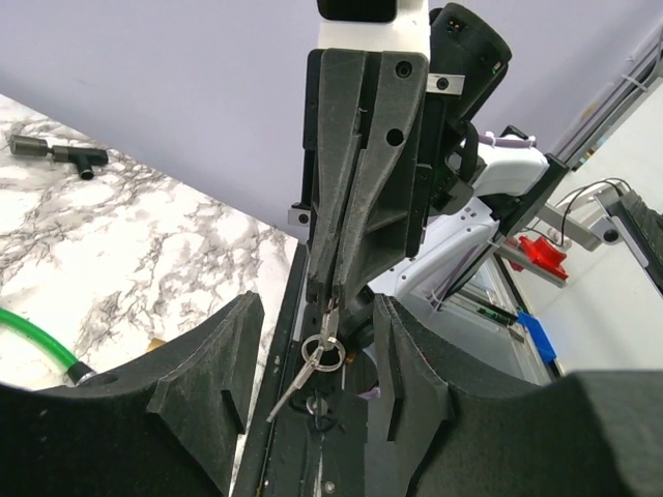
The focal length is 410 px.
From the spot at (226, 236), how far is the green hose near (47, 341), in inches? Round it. 13
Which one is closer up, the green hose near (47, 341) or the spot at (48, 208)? green hose near (47, 341)
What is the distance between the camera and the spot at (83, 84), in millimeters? 687
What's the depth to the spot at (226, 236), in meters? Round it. 0.70
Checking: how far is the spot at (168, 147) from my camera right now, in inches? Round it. 29
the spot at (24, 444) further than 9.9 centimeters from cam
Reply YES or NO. NO
